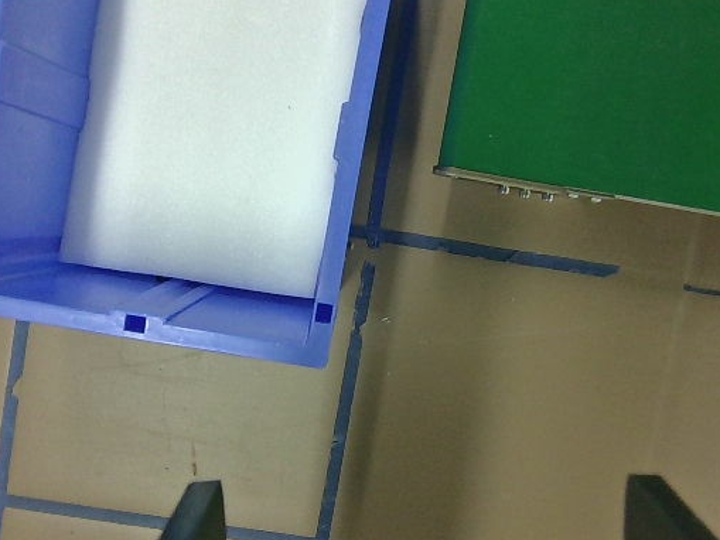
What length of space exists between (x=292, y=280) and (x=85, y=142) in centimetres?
16.5

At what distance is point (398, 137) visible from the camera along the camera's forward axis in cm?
47.2

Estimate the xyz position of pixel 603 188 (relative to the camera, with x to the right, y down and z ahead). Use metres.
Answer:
(0.151, -0.051, 0.404)

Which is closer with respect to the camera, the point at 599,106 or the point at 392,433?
the point at 599,106

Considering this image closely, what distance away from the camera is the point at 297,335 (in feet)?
1.21

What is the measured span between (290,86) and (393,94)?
0.08 metres

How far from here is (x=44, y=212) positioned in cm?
41.3

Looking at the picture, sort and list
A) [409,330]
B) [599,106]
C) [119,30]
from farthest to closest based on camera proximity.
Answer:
[409,330] > [119,30] > [599,106]

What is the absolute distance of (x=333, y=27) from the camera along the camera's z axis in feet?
1.42

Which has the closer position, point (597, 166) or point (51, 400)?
point (597, 166)

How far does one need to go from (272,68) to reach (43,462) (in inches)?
13.14

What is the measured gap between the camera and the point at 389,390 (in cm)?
48.9

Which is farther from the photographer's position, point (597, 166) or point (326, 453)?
point (326, 453)

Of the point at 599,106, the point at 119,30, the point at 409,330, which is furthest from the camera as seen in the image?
the point at 409,330

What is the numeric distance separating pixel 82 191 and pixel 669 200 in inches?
14.96

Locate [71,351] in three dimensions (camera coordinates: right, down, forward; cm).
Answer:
(-21.1, 6.0, 48.4)

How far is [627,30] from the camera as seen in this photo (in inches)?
15.65

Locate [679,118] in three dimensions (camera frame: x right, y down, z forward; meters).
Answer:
(0.199, -0.095, 0.402)

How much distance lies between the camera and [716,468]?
0.50 metres

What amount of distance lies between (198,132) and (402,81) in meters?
0.15

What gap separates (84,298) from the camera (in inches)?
14.62

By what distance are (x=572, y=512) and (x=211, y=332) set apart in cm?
32.2

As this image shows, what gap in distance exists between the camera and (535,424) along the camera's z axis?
49.2cm
